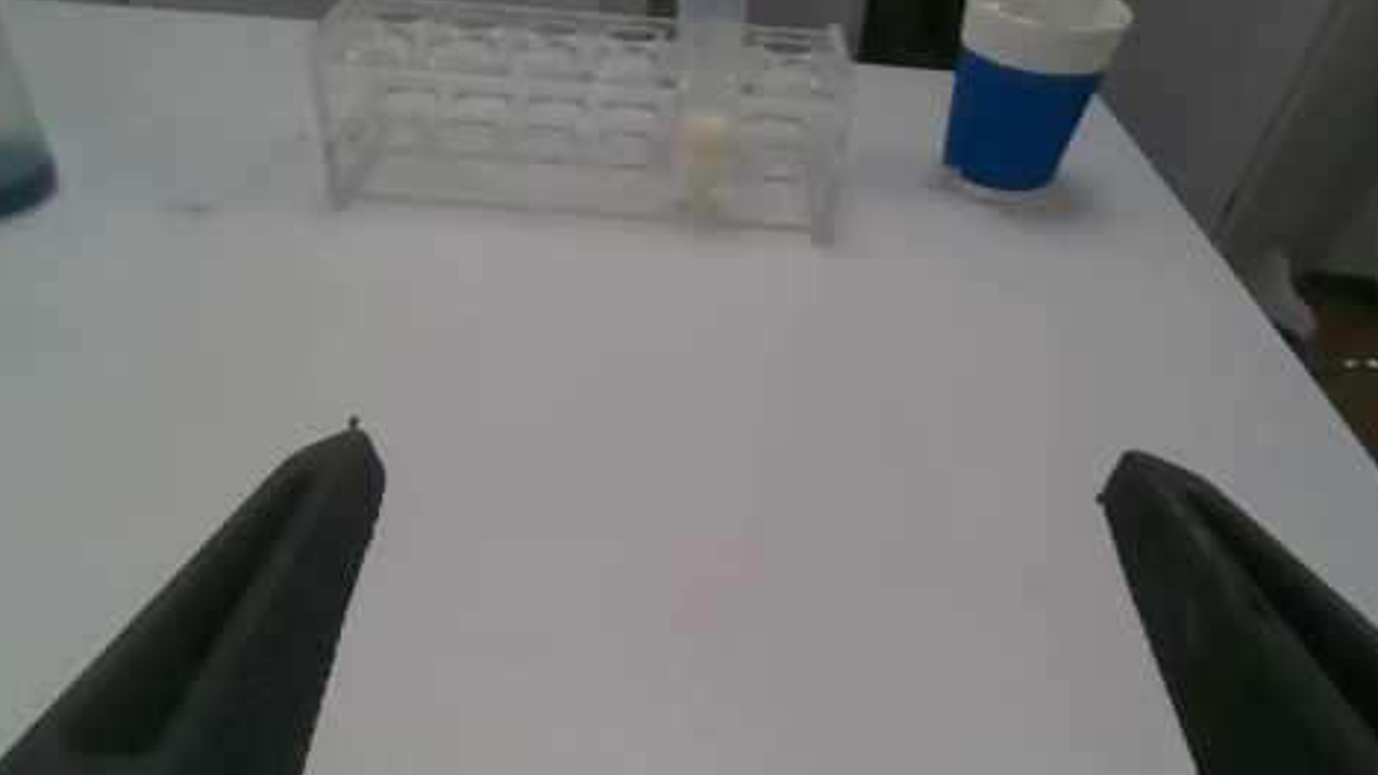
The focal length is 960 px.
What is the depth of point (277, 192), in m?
0.46
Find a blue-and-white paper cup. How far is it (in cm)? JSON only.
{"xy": [1044, 24], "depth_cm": 42.3}
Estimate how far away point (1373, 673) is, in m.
0.08
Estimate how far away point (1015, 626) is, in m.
0.29
